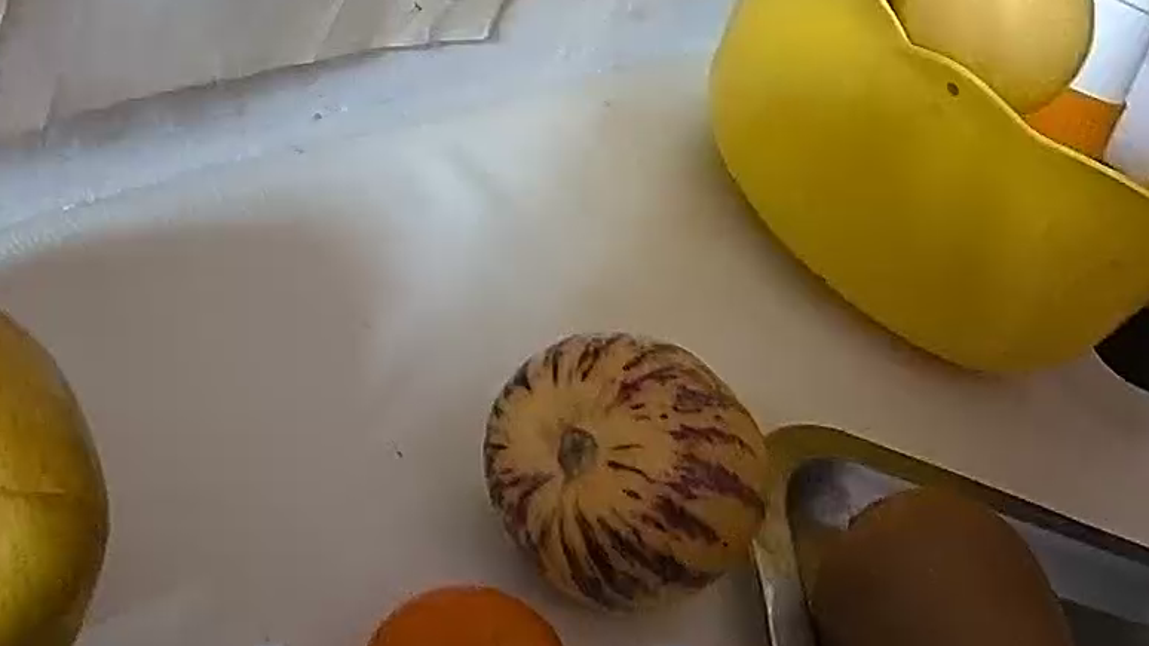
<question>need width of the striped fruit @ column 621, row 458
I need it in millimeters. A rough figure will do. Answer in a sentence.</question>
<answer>From the image, the width of the striped fruit @ column 621, row 458 is estimated at 46 mm.</answer>
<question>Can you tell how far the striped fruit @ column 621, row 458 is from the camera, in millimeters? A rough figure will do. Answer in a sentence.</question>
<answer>In camera coordinates, the striped fruit @ column 621, row 458 has a depth of 184 mm.</answer>
